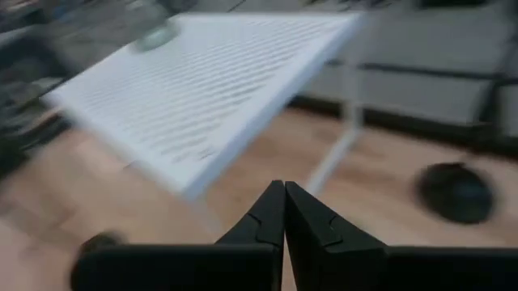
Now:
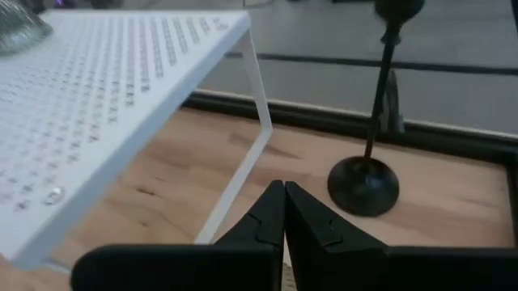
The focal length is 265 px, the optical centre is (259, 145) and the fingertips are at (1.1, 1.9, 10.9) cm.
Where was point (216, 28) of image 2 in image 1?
[323, 30]
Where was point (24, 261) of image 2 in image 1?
[189, 193]
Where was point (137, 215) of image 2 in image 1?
[234, 193]
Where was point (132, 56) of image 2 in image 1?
[246, 58]
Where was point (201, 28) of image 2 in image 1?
[310, 30]
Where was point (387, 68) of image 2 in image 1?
[497, 81]
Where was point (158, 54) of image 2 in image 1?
[270, 55]
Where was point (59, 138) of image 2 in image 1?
[196, 116]
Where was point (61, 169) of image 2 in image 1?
[209, 133]
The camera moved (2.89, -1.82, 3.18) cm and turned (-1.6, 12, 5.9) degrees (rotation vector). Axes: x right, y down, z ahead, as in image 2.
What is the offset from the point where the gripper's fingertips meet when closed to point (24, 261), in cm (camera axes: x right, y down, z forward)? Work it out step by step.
Same point in image 1: (189, 193)
Lens distortion: small
Corrected for the turn = (189, 193) rotated by (1.6, -12, -5.9) degrees = (131, 199)
Disparity in x = 131 - 24 = 107 px
Pixels from centre = 131 - 259 = -128 px
Depth = (focal length * move right - pixels from centre * move ahead) / disparity = (265 * 2.89 - (-128) * 3.18) / 107 = (765.85 - (-407.04)) / 107 = 1172.89 / 107 = 11.0 cm
Right of the camera = (x - centre x) * depth / focal length = (24 - 259) * 11.0 / 265 = -9.8 cm
Down from the camera = (y - centre y) * depth / focal length = (261 - 145) * 11.0 / 265 = 4.8 cm
From the fingertips = (right, down, depth) - fingertips = (-9.8, 4.8, 11.0) - (1.1, 1.9, 10.9) = (-10.9, 2.9, 0.1) cm
Between the fingers? no
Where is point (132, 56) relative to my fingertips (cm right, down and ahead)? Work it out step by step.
Same point in image 1: (246, 58)
Lens distortion: small
Corrected for the turn = (246, 58) rotated by (1.6, -12, -5.9) degrees = (179, 51)
Disparity in x = 179 - 132 = 47 px
Pixels from centre = 179 - 259 = -80 px
Depth = (focal length * move right - pixels from centre * move ahead) / disparity = (265 * 2.89 - (-80) * 3.18) / 47 = (765.85 - (-254.4)) / 47 = 1020.25 / 47 = 21.7 cm
Right of the camera = (x - centre x) * depth / focal length = (132 - 259) * 21.7 / 265 = -10.4 cm
Down from the camera = (y - centre y) * depth / focal length = (56 - 145) * 21.7 / 265 = -7.3 cm
From the fingertips = (right, down, depth) - fingertips = (-10.4, -7.3, 21.7) - (1.1, 1.9, 10.9) = (-11.5, -9.2, 10.8) cm
Between the fingers? no
